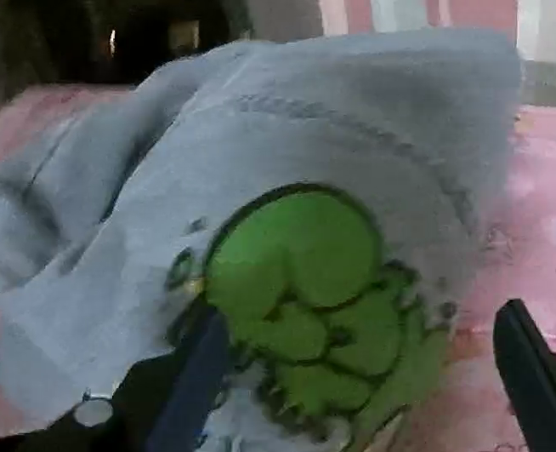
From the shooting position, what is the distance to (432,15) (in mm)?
770

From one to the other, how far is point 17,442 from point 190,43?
62.2 cm

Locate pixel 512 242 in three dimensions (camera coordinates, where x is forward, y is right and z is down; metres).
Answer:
(0.264, 0.126, 0.011)

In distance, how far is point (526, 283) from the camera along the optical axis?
0.243 metres

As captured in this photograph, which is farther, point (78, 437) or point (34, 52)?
point (34, 52)

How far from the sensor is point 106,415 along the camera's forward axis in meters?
0.079

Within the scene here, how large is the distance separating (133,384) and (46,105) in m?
0.511

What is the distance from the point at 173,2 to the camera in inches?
22.74

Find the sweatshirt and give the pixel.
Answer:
(221,191)

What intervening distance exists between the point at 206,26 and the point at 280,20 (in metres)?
0.127

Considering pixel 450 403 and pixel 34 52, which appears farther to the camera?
pixel 34 52

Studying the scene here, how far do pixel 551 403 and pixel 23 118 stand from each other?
1.842 feet

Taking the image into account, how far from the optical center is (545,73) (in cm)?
74.9

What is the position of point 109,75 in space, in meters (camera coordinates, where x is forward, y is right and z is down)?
(0.713, -0.251, -0.211)

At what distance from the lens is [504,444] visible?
0.186m

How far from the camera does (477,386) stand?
0.686 feet

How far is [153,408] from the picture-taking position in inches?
3.27
